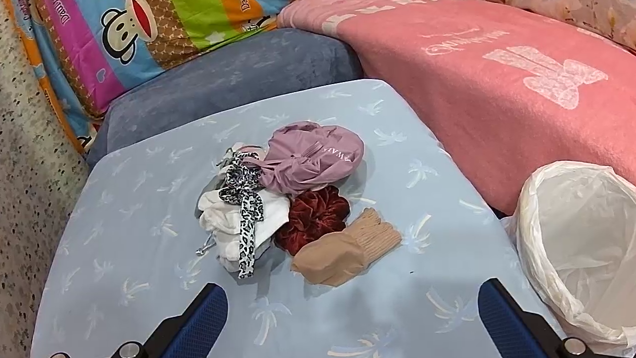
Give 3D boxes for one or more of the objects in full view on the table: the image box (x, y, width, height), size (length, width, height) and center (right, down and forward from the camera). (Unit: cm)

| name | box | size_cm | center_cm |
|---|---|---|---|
| beige sock | [292, 209, 109, 77] | [9.8, 4.1, 4.5] | [2.9, 6.7, 27.2] |

